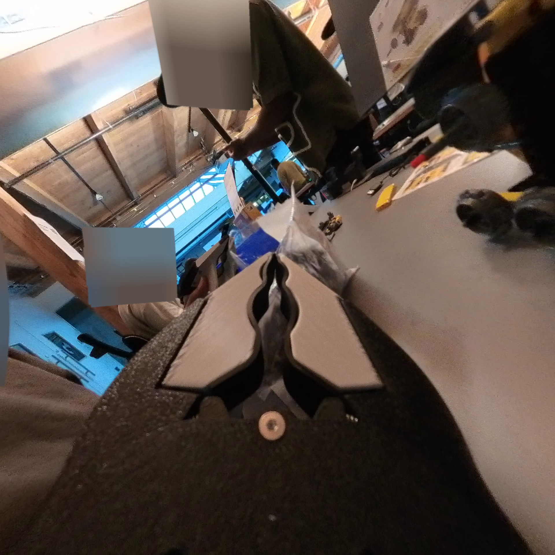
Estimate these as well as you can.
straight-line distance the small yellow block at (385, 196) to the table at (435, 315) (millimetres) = 326
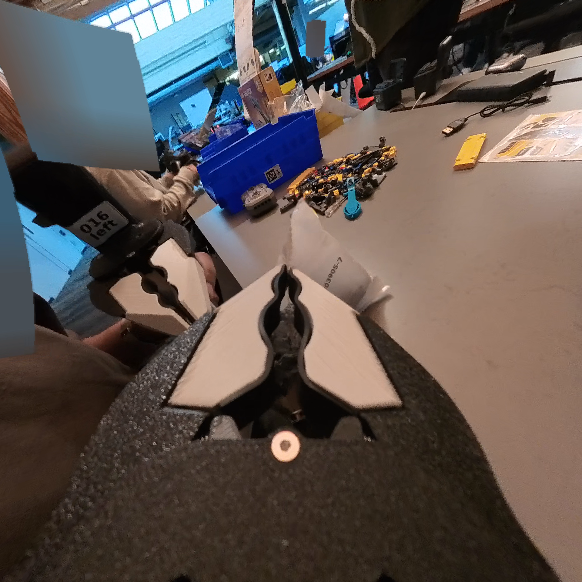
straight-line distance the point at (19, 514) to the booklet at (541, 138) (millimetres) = 575
